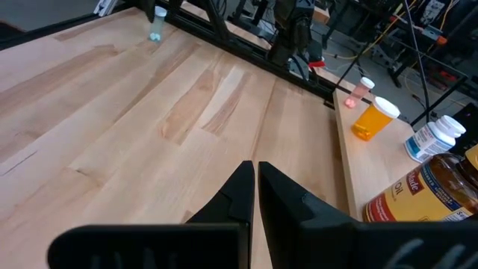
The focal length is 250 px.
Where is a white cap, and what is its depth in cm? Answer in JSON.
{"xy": [382, 104], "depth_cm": 39.2}
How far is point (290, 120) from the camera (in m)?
0.468
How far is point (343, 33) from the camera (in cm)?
368.4
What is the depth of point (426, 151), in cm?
42.0
